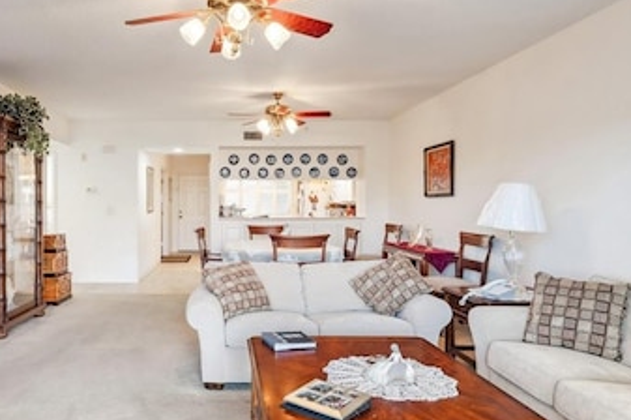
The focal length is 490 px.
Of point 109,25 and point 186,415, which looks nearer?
point 186,415

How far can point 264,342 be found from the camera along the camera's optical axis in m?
2.63

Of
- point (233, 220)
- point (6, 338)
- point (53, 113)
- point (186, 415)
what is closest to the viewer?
point (186, 415)

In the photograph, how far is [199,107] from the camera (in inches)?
241

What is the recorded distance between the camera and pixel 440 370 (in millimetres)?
2333

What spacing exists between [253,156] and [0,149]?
151 inches

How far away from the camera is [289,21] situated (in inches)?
102

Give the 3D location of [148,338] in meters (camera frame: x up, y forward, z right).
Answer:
(-1.15, 4.19, -1.51)

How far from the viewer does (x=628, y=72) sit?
340 centimetres

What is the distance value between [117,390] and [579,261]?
10.6ft

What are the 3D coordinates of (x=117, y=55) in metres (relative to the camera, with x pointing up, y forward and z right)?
(1.31, 3.91, -1.69)

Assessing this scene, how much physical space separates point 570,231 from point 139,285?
5255 millimetres

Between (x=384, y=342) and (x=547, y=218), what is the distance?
1957mm

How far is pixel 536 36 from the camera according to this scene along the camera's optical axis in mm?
4087

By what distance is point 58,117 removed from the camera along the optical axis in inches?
245

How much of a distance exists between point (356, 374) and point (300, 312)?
1.44 meters

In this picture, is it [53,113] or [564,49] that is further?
[53,113]

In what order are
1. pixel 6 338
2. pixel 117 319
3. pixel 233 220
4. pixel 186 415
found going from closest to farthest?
pixel 186 415, pixel 6 338, pixel 117 319, pixel 233 220

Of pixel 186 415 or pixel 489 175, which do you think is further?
pixel 489 175

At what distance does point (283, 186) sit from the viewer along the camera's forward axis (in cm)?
888

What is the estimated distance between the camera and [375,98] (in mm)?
6100

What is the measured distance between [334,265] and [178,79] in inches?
97.1

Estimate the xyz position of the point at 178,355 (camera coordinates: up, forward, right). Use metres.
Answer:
(-1.16, 3.80, -1.11)
